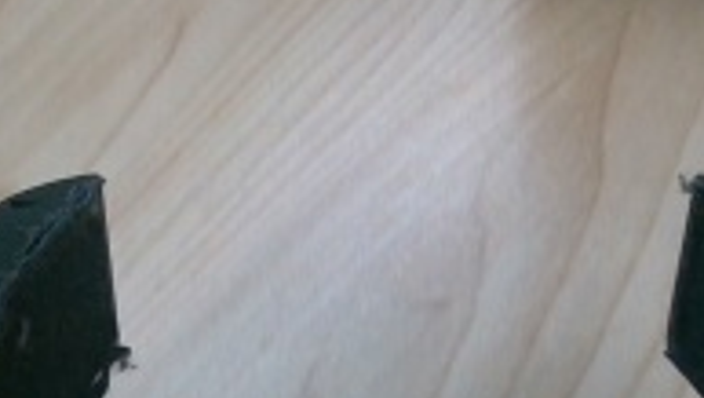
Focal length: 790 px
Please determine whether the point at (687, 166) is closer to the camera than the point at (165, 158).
Yes
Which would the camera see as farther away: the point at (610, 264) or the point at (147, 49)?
The point at (147, 49)
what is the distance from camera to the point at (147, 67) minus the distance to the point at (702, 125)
40 mm
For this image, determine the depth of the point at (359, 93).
191 mm
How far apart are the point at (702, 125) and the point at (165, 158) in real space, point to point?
122 mm
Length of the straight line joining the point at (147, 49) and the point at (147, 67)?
6 mm
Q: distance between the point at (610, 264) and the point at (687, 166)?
27 mm
